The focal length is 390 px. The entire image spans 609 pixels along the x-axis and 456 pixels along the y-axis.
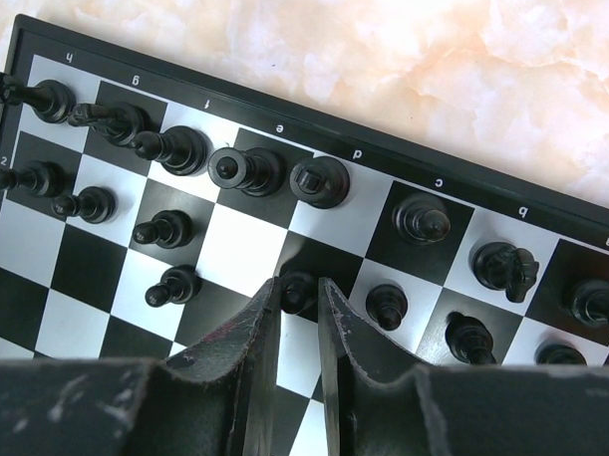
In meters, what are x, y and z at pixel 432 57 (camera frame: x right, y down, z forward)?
(0.051, -0.068, 0.155)

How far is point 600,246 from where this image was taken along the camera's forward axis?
0.448ft

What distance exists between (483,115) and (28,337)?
22.3 cm

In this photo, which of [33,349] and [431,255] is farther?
[33,349]

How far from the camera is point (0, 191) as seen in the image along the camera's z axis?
0.577 feet

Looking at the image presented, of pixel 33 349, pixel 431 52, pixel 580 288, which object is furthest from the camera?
pixel 33 349

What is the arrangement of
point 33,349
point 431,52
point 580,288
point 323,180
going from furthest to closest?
point 33,349 → point 431,52 → point 580,288 → point 323,180

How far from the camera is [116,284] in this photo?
170 millimetres

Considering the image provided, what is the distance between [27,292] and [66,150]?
0.068 meters

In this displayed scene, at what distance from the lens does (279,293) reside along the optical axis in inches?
4.94

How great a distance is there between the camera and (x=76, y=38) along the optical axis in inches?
6.42

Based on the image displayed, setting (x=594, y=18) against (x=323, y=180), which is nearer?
(x=323, y=180)

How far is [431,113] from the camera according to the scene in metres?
0.158

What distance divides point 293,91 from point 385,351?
12.2 cm

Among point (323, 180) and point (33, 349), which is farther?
point (33, 349)

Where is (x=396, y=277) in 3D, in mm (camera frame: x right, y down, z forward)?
(35, 19, 150)

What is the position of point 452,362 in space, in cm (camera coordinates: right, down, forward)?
(5.7, 5.2, 14.9)

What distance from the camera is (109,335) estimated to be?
17.3 centimetres

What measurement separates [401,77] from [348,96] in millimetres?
22

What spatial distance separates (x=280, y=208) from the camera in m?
0.154

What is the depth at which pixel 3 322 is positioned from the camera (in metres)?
0.182

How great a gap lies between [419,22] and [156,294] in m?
0.146

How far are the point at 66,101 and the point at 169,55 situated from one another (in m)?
0.047
